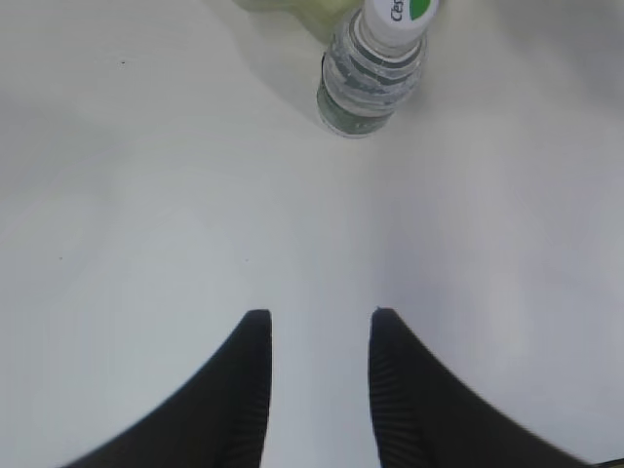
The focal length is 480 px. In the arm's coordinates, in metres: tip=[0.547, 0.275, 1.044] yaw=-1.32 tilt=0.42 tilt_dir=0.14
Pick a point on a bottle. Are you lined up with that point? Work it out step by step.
Bottle: pixel (370, 88)
Spot straight below the gripper: (300, 277)
Offset right in the image ≈ 0.037 m
Offset up in the image ≈ 0.119 m
Image right, in the arm's axes = (cos(yaw), sin(yaw)) = (cos(-1.32), sin(-1.32)) = (0.248, -0.969)
Image up, in the arm's axes = (-sin(yaw), cos(yaw)) = (0.969, 0.248)
Move = offset right × image right + offset up × image up = 0.037 × (0.248, -0.969) + 0.119 × (0.969, 0.248) = (0.124, -0.006) m
Goal = tip + move = (0.547, 0.275) + (0.124, -0.006) = (0.671, 0.269) m
Distance to move = √(0.124² + (-0.006)²) = 0.124 m
Lined up (within 0.02 m)? 0.124 ≥ 0.02, so no
